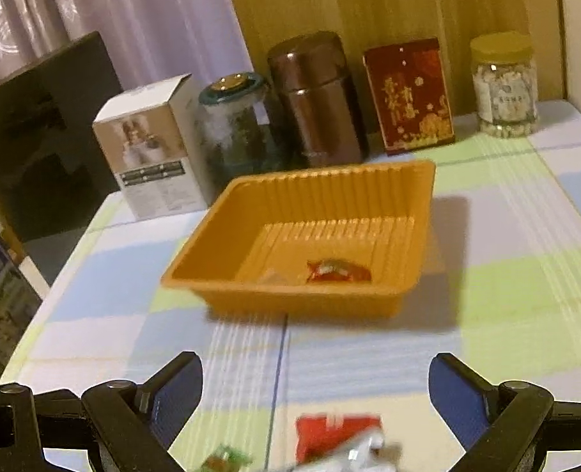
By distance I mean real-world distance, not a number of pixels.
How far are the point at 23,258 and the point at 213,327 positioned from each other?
0.97 metres

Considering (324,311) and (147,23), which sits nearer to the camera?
(324,311)

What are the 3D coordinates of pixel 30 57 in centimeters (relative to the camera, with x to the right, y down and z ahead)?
(-99.6, -67.8, 154.1)

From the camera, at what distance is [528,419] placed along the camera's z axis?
7.4 centimetres

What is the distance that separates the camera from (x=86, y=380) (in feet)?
1.64

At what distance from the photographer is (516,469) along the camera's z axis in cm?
6.2

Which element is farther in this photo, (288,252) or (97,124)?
(97,124)

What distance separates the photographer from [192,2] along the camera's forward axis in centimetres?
145.5

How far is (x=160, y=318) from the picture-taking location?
0.56 meters

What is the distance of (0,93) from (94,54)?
252 mm

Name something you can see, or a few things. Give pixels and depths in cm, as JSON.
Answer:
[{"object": "orange plastic tray", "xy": [202, 252], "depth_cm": 55.8}, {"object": "red-and-green wrapper", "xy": [225, 466], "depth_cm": 36.1}, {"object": "silver packet", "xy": [337, 469], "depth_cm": 31.7}, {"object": "red packet", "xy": [337, 434], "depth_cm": 34.1}]

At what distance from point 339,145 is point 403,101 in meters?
0.12

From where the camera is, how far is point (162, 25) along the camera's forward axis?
1.50 m

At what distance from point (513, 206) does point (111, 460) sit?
0.55m

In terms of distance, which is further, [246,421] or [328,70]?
[328,70]

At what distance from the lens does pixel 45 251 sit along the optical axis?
1.09m

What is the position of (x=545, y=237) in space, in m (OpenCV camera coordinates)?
(0.278, 0.001, 0.472)

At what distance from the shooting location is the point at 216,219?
59.1 cm
